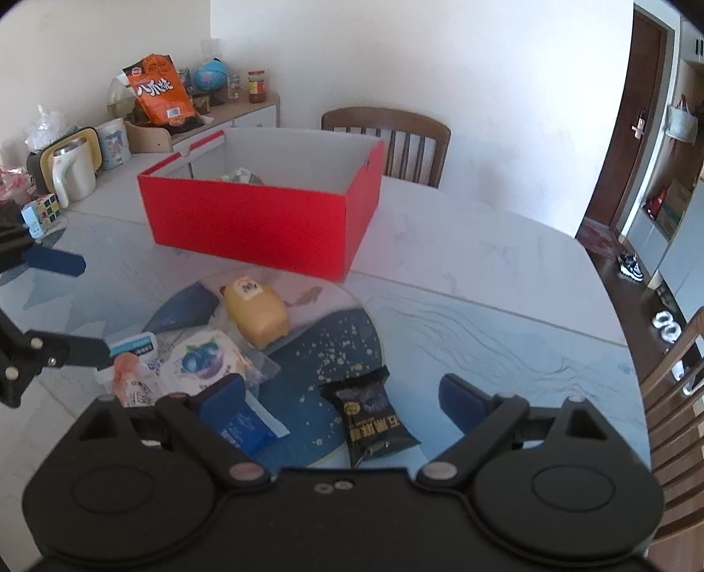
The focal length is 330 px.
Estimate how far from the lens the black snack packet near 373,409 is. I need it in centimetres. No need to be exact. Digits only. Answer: 22
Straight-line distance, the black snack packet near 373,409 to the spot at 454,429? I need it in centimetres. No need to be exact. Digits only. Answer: 8
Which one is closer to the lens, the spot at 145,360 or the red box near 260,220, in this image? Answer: spot at 145,360
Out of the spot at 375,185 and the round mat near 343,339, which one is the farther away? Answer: spot at 375,185
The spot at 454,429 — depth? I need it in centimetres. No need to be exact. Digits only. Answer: 24
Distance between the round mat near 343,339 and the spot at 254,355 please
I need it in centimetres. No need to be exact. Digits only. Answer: 9
